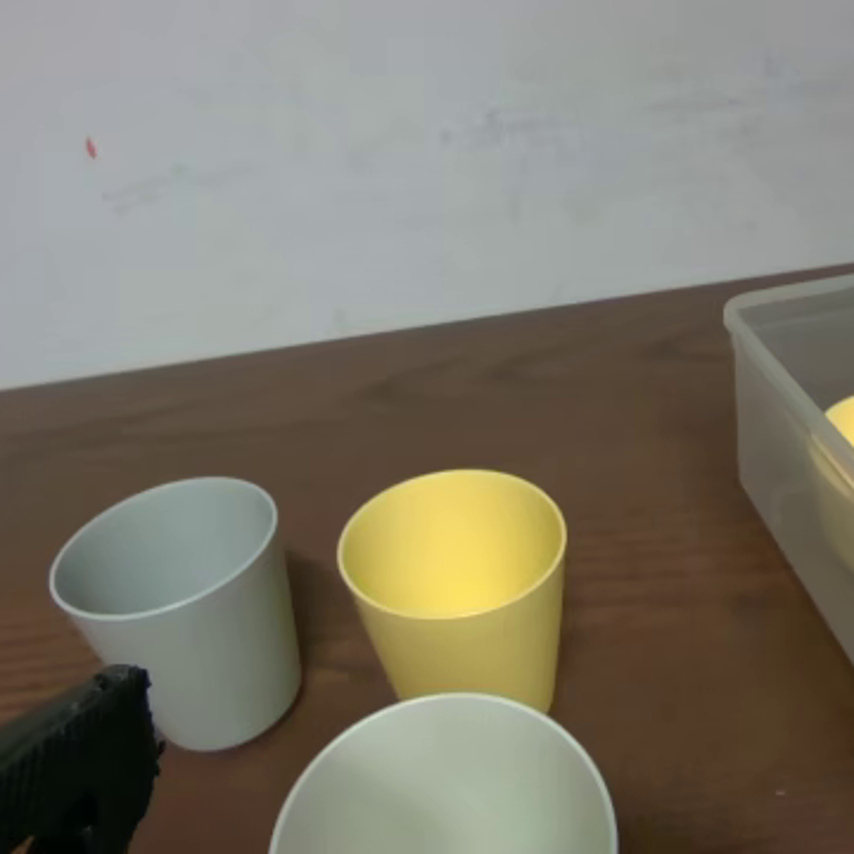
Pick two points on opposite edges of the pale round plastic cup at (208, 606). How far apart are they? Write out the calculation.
True size ≈ 10.1 cm
Edge pixels: (124, 501), (288, 706)
Apparent size = √((288 − 124)² + (706 − 501)²) = 263 px
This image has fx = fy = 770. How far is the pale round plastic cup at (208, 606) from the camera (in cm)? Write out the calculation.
Distance = focal length × true size ÷ apparent size = 770 × 10.1 ÷ 263 = 29.6 cm
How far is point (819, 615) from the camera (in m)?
0.321
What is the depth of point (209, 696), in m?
0.269
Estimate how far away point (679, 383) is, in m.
0.492
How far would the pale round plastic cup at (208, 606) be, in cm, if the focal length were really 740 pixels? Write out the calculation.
Distance = focal length × true size ÷ apparent size = 740 × 10.1 ÷ 263 = 28.4 cm
